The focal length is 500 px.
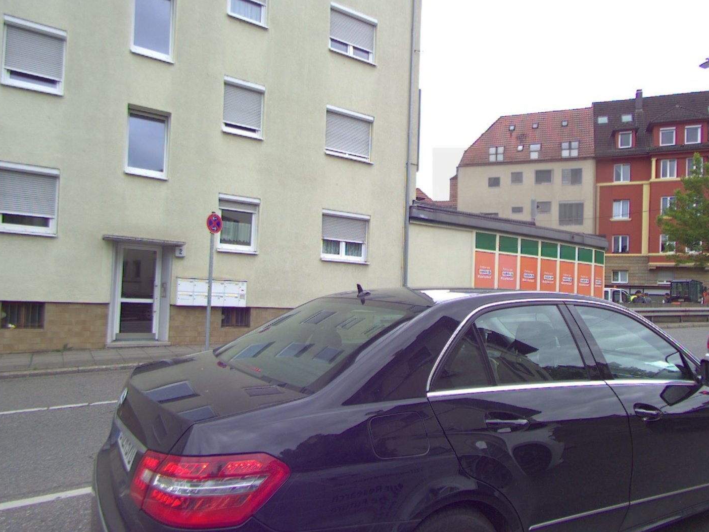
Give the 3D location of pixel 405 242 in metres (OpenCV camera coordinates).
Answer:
(1.63, -0.72, 15.79)

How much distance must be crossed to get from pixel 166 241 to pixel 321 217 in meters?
4.35

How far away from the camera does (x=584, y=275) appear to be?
68.0 ft

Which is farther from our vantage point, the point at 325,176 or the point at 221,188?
the point at 325,176

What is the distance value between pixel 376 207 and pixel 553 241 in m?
8.52

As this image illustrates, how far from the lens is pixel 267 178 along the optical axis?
13317 mm

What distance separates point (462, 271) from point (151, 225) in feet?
33.1

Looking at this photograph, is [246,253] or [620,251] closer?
[246,253]

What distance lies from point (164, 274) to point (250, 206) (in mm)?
2786

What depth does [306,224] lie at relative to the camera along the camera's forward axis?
13899 millimetres

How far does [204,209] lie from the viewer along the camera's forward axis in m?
12.4

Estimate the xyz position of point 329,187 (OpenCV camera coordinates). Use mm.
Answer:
(-719, -2142, 14326)

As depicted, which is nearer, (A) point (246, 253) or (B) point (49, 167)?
(B) point (49, 167)

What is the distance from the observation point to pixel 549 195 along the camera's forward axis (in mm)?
49657

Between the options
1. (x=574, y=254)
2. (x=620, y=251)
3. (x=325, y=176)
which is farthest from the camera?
(x=620, y=251)

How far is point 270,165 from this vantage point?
1340 centimetres

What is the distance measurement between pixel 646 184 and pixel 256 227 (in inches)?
1778

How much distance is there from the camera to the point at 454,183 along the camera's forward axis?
175 feet

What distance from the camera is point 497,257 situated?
58.9ft

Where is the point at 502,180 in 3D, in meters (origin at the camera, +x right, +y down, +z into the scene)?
(15.31, -8.50, 51.49)

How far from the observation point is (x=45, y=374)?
27.2 feet

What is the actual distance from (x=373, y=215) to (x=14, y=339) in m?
9.44

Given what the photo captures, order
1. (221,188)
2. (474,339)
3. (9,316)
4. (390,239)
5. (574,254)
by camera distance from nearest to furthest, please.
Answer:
(474,339), (9,316), (221,188), (390,239), (574,254)
